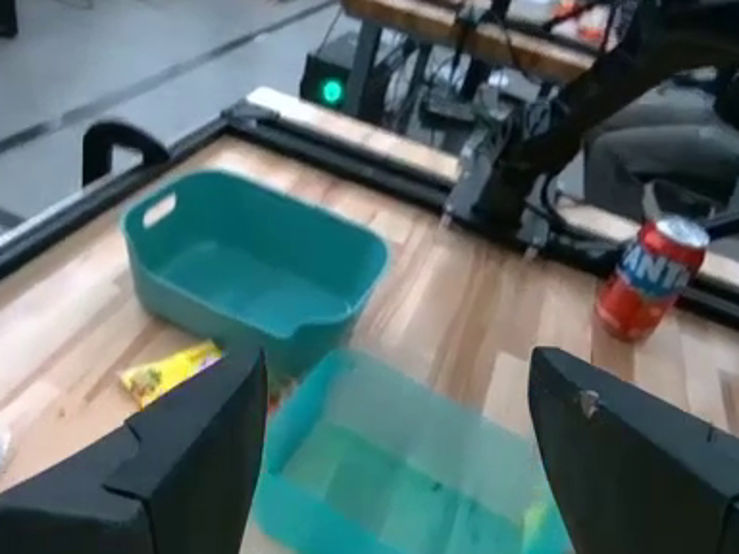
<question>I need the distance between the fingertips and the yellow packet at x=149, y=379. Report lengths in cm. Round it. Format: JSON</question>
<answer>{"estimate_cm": 38}</answer>
